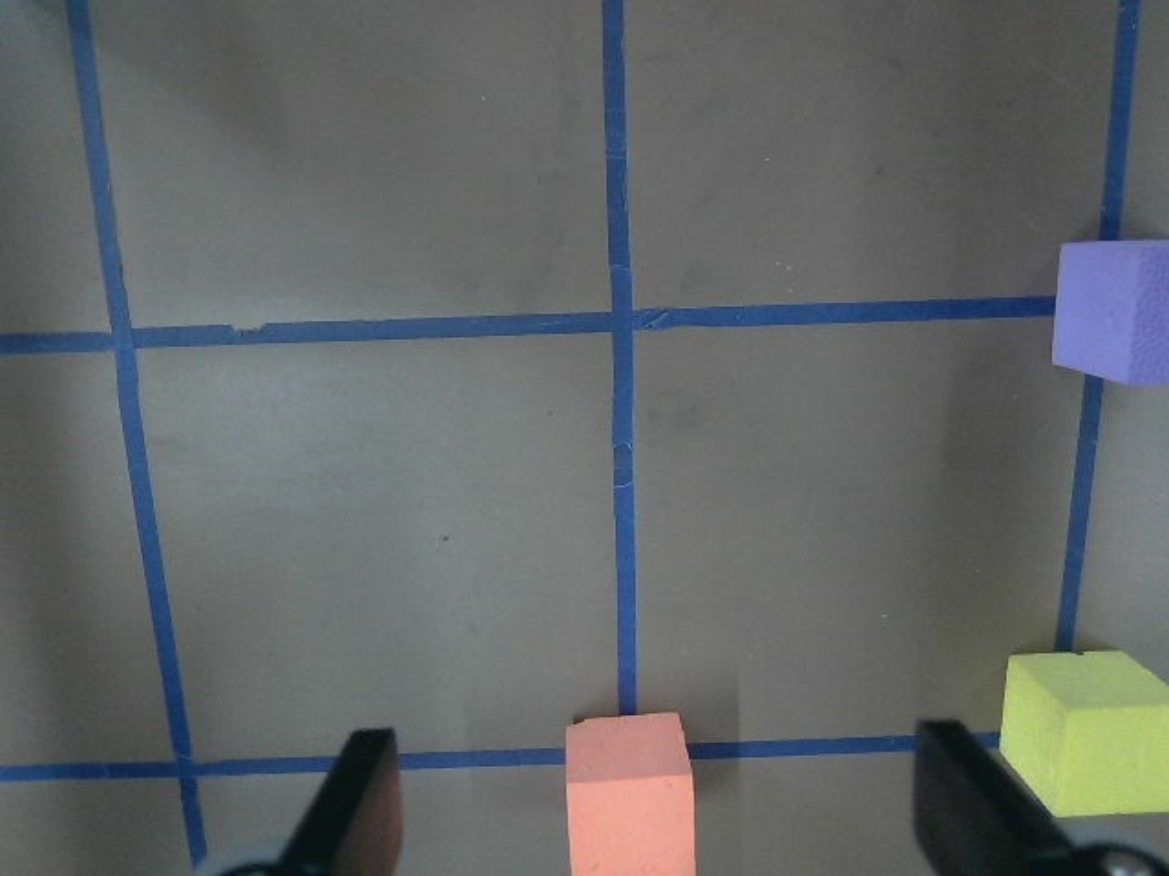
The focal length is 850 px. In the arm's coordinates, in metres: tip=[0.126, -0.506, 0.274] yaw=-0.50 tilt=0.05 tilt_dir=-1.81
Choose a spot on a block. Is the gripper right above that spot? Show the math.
Block: pixel (631, 780)
Spot straight below the gripper: (605, 465)
Error right in the image ~ 0.008 m
Error up in the image ~ -0.145 m
Image right, in the arm's axes = (cos(yaw), sin(yaw)) = (cos(-0.50), sin(-0.50)) = (0.878, -0.479)
Image up, in the arm's axes = (-sin(yaw), cos(yaw)) = (0.479, 0.878)
Move = error right * image right + error up * image up = 0.008 * (0.878, -0.479) + (-0.145) * (0.479, 0.878) = (-0.062, -0.131) m
Target = tip + move = (0.126, -0.506) + (-0.062, -0.131) = (0.064, -0.637) m
Length of the move = sqrt((-0.062)**2 + (-0.131)**2) = 0.145 m
Lined up (within 0.02 m)? 0.145 >= 0.02, so no
